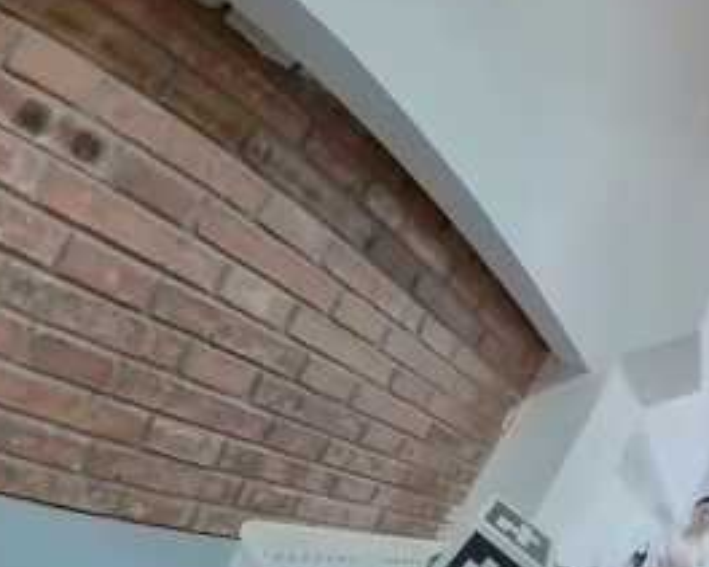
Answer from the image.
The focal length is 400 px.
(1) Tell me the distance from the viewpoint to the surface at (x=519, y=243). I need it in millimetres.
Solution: Roughly 690 millimetres.
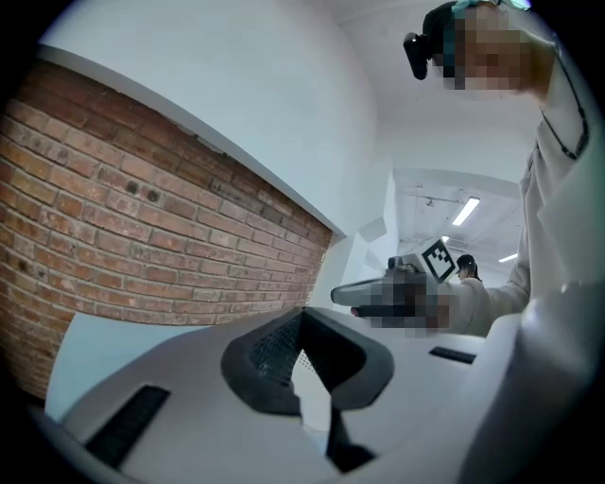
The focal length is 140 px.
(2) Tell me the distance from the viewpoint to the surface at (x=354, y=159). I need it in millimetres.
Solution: Roughly 929 millimetres.
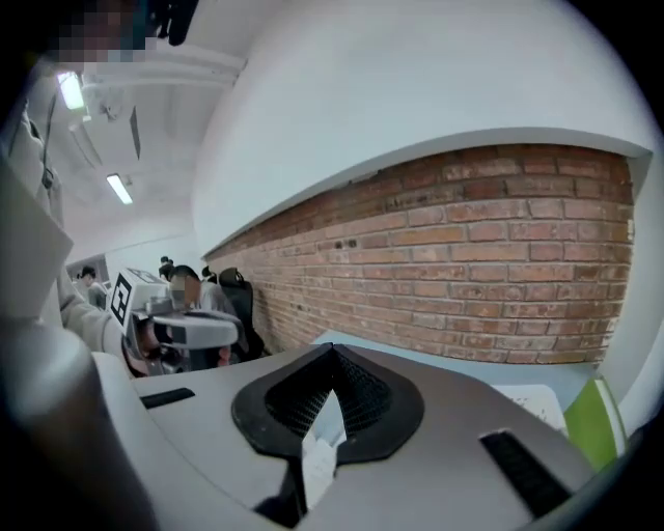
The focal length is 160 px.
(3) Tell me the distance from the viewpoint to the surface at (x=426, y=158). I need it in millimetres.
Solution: Roughly 375 millimetres.
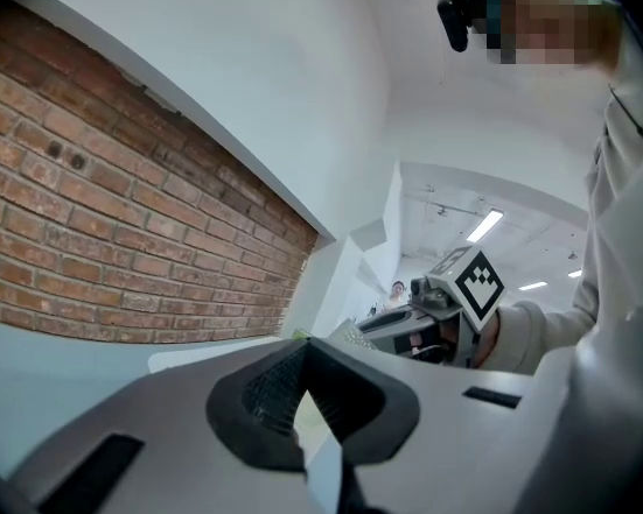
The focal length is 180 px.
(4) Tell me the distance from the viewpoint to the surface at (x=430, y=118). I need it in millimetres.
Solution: Roughly 1090 millimetres.
